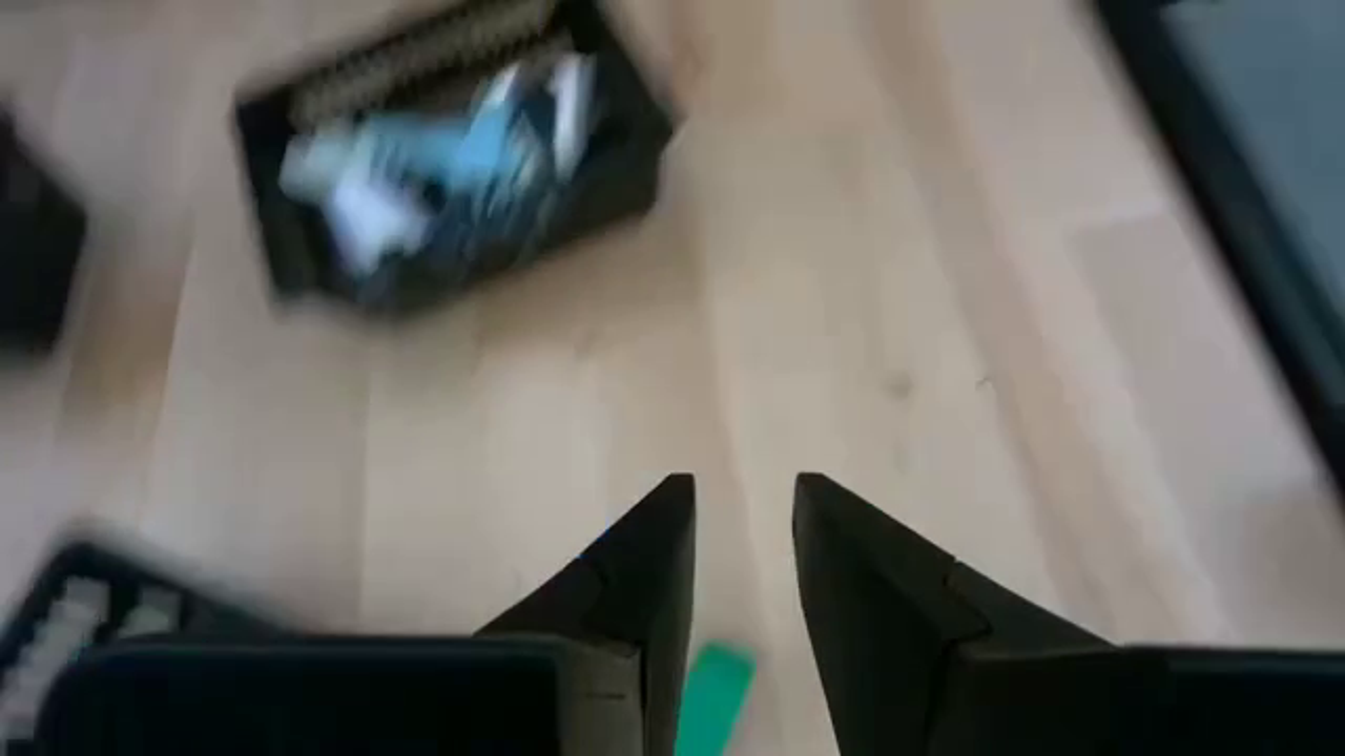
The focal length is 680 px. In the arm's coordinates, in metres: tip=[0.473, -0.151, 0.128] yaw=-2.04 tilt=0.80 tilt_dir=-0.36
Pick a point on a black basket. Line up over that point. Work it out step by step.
Black basket: pixel (436, 55)
Going straight down, the gripper lands at: (754, 608)
Error right in the image ≈ -0.122 m
Error up in the image ≈ 0.221 m
Image right, in the arm's axes = (cos(yaw), sin(yaw)) = (cos(-2.04), sin(-2.04)) = (-0.452, -0.892)
Image up, in the arm's axes = (-sin(yaw), cos(yaw)) = (0.892, -0.452)
Move = error right * image right + error up * image up = -0.122 * (-0.452, -0.892) + 0.221 * (0.892, -0.452) = (0.252, 0.009) m
Target = tip + move = (0.473, -0.151) + (0.252, 0.009) = (0.725, -0.142) m
Distance to move = sqrt(0.252^2 + 0.009^2) = 0.252 m
Already lined up (within 0.02 m)? 0.252 >= 0.02, so no
